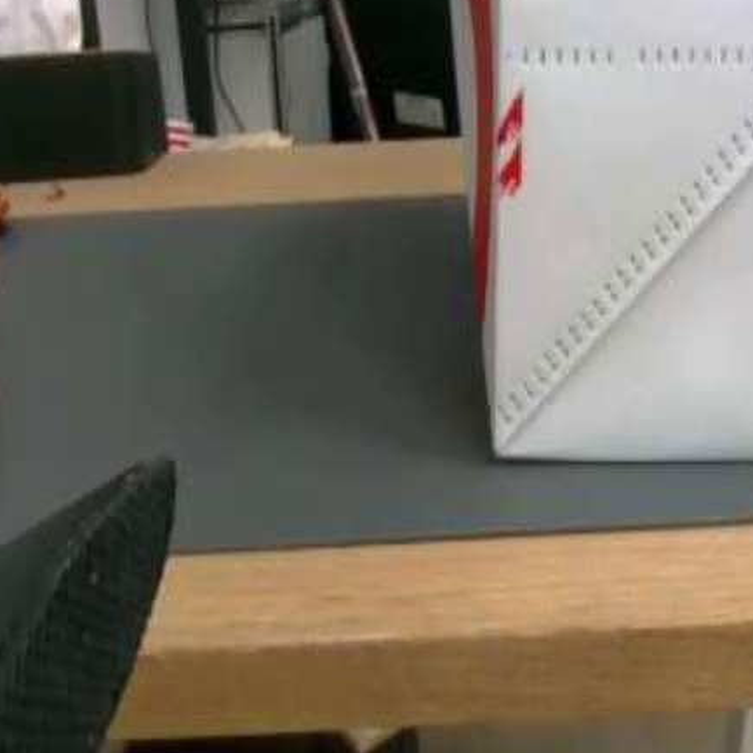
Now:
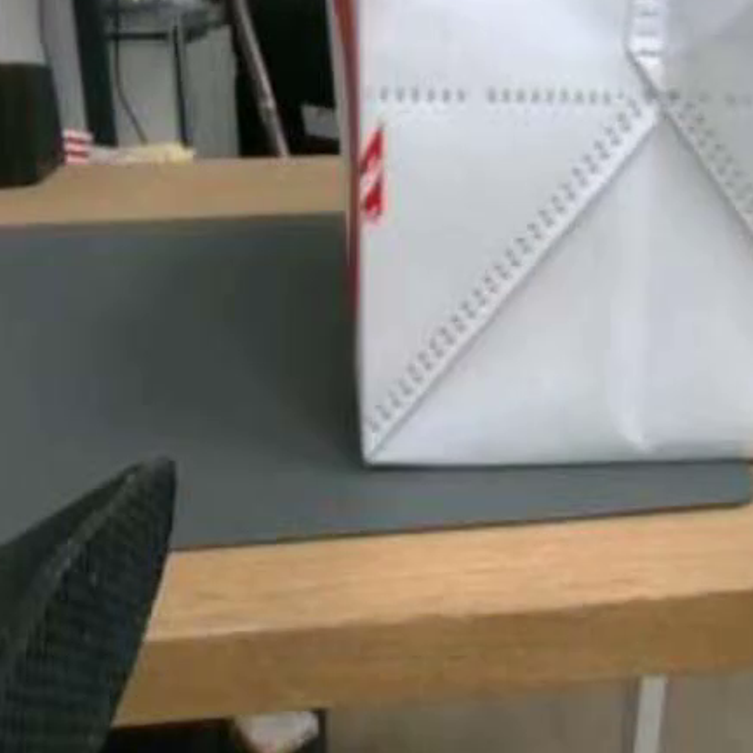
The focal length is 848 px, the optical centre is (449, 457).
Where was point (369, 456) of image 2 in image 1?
[500, 449]
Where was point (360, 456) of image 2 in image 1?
[491, 449]
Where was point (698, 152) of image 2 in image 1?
out of view
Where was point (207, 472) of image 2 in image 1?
[326, 463]
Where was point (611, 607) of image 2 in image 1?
out of view
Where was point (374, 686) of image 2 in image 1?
[513, 702]
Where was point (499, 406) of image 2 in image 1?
[641, 397]
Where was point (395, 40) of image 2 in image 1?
out of view
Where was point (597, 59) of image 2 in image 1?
out of view
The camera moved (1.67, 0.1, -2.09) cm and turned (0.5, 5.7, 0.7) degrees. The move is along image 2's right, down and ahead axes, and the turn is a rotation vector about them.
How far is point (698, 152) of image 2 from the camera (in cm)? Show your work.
In image 1: out of view, so can't triangulate
Depth by eye ≈ 28.0 cm
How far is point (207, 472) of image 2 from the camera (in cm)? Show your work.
In image 1: (326, 463)
Lens distortion: small
Without the rotation = (326, 463) rotated by (-0.5, -5.7, -0.7) degrees = (238, 473)
Disparity in x = 238 - 207 = 31 px
Pixels from centre = 238 - 449 = -211 px
Depth = (focal length · move right - pixels from centre · move ahead) / disparity = (848 · 1.67 - (-211) · (-2.09)) / 31 = (1416.16 - 440.99) / 31 = 975.17 / 31 = 31.5 cm
